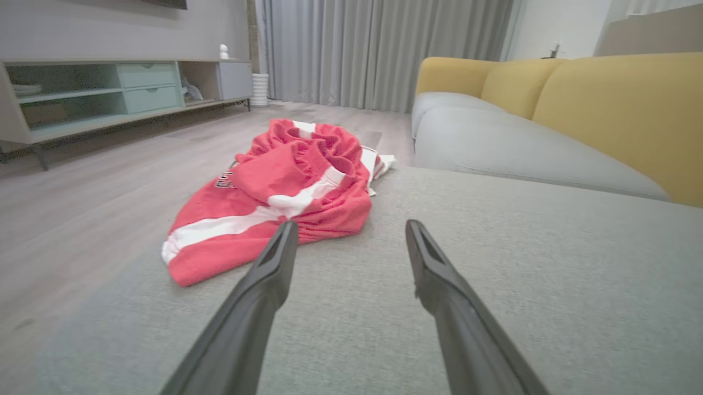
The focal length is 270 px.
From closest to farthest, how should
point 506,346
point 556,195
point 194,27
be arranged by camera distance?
point 506,346 < point 556,195 < point 194,27

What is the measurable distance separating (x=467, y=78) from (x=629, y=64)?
1.863 m

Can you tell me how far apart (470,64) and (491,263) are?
2.893m

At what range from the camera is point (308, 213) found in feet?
0.858

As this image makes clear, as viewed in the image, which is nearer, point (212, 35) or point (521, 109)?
point (521, 109)

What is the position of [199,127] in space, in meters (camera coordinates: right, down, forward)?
(-1.264, -0.685, 2.195)

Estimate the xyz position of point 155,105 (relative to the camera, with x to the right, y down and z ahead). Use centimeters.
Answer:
(-135.2, -71.6, 179.8)

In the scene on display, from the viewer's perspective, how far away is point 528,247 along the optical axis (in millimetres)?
268

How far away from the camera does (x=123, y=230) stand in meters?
0.893

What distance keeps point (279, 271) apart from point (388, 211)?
0.250 m

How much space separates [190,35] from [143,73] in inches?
39.40

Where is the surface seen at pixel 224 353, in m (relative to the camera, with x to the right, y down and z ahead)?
(-0.027, 0.031, 0.057)

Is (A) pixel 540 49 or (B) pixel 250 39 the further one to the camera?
(B) pixel 250 39

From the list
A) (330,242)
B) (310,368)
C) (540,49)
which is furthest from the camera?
(540,49)

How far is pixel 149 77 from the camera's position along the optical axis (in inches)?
67.52

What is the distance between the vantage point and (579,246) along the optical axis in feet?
0.893

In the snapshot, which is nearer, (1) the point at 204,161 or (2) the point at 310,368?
(2) the point at 310,368

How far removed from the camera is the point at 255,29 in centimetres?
294.6

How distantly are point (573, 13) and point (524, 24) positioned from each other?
96.1cm

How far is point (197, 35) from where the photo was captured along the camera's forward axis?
8.026 ft

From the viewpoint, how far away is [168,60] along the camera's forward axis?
1.808 metres

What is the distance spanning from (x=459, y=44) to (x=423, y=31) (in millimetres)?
470

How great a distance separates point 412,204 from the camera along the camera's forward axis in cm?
33.7
